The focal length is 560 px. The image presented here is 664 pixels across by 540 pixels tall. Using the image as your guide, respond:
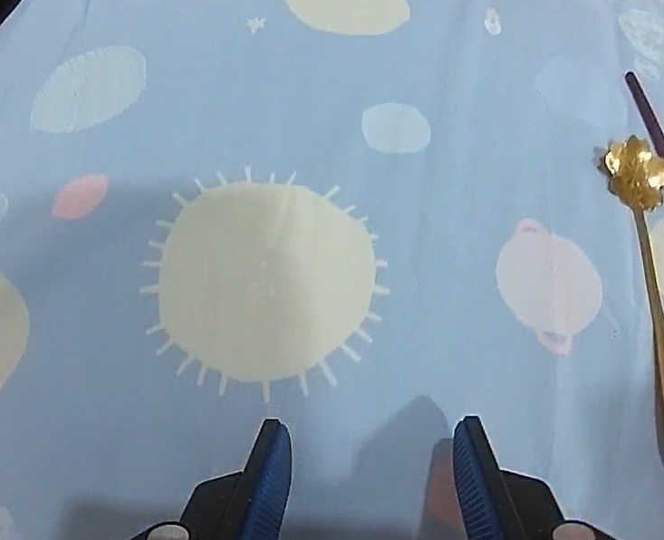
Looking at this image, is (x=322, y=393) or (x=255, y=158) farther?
(x=255, y=158)

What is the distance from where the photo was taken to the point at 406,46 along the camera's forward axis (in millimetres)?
206

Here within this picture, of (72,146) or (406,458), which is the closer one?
(406,458)

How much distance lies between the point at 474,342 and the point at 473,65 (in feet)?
0.383

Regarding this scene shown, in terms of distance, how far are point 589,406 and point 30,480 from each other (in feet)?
0.486

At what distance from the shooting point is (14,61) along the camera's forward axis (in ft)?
0.653

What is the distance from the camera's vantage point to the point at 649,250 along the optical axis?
16.4 centimetres

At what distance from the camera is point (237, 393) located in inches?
5.29

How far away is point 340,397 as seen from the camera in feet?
0.444

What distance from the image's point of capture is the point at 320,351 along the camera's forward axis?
141 mm

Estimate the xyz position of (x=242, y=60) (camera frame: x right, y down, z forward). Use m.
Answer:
(-0.034, -0.078, 0.196)

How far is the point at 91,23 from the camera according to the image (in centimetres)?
21.0

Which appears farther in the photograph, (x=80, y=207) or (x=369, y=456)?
(x=80, y=207)

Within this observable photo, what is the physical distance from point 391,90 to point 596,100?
0.085 meters

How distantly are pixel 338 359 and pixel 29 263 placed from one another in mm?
97

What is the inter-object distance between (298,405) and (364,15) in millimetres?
162

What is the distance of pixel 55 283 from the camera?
14.7 cm

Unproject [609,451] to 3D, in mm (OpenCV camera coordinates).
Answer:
(73, 48, 129)

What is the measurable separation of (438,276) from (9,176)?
0.478 ft

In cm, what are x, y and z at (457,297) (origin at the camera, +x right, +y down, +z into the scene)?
(3.5, 0.8, 15.1)

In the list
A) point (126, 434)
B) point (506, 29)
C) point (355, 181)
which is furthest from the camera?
point (506, 29)

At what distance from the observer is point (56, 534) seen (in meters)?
0.113

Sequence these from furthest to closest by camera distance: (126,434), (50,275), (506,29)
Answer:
(506,29)
(50,275)
(126,434)
